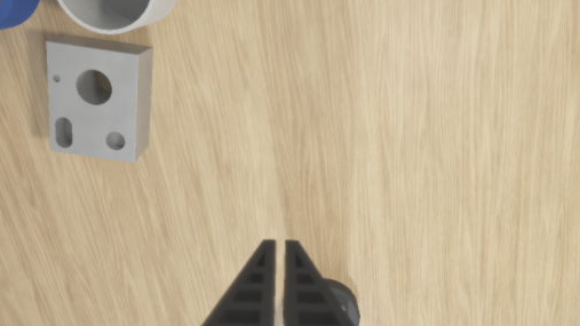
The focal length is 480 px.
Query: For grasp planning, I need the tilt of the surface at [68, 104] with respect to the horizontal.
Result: 0 deg
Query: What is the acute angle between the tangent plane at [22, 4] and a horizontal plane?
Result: 90 deg
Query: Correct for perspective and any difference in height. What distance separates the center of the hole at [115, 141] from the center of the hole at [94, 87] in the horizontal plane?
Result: 5.1cm
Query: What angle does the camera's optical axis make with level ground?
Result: 69 deg
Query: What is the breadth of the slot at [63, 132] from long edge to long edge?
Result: 1.6cm
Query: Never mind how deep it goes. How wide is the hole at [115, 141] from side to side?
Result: 1.8cm
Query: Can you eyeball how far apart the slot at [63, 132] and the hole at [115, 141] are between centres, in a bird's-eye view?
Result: 4.7cm
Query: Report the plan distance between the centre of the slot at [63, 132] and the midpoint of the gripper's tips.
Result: 20.6cm
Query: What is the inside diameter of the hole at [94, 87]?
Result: 3.2cm
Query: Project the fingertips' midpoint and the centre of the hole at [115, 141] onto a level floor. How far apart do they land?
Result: 16.2cm
